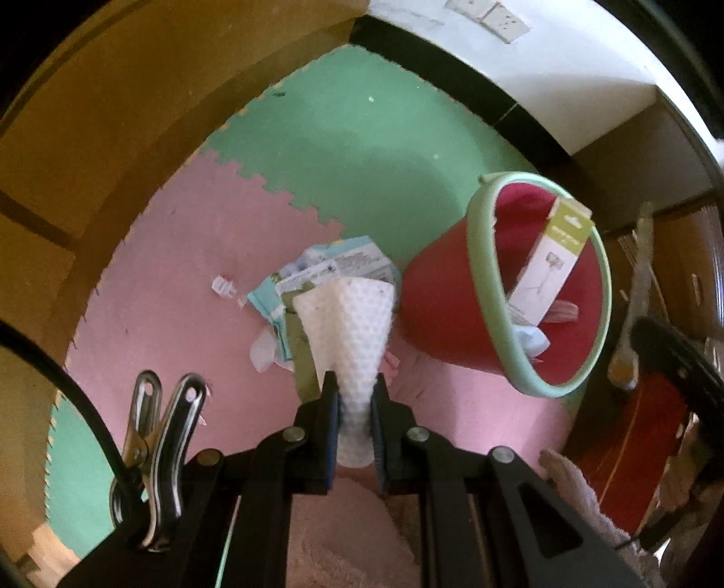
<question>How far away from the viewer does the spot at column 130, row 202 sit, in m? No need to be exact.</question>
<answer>0.32</answer>
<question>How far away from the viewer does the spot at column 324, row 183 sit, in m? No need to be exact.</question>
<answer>0.44</answer>
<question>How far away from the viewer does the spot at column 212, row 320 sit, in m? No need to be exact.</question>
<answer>0.38</answer>
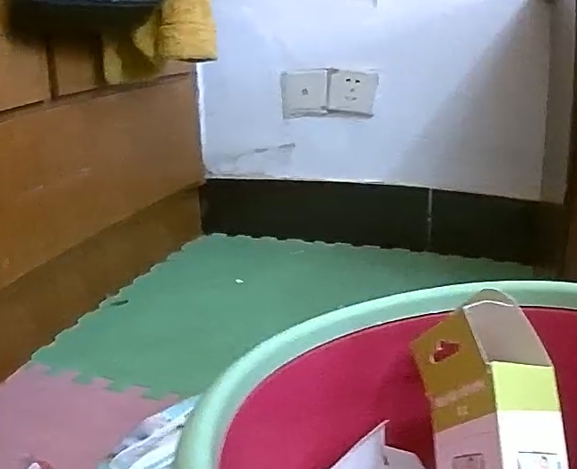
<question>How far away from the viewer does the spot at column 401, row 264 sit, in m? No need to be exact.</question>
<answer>0.96</answer>
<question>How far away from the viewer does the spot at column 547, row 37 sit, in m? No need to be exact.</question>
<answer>0.83</answer>
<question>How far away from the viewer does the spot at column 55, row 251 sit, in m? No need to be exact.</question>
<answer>0.73</answer>
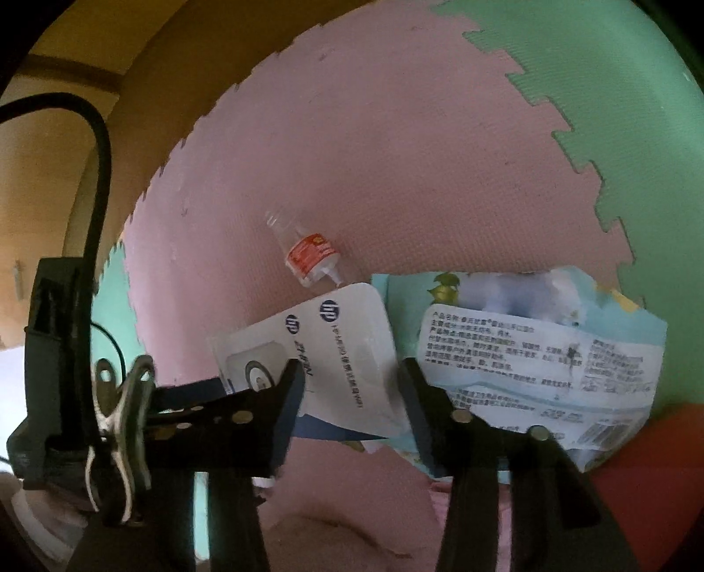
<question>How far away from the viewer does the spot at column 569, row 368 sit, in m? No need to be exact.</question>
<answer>0.08</answer>
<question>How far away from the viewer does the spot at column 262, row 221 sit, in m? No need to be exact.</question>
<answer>0.21</answer>
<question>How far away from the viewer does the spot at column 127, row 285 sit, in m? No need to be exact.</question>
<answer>0.33</answer>
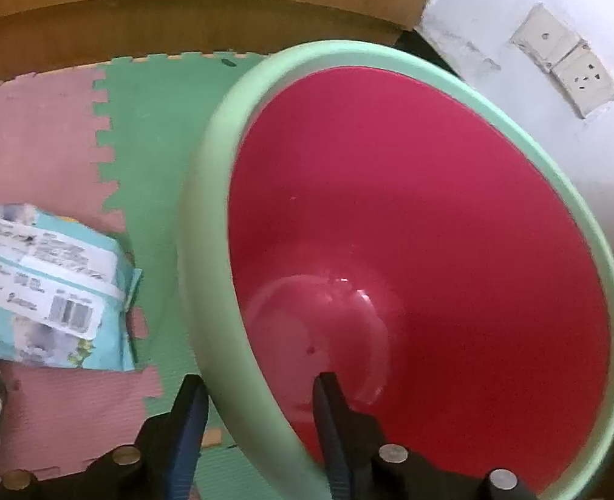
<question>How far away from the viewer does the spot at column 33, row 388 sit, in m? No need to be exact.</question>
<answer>0.24</answer>
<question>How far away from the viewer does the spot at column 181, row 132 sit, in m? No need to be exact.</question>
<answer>0.42</answer>
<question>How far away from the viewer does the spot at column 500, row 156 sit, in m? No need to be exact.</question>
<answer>0.19</answer>
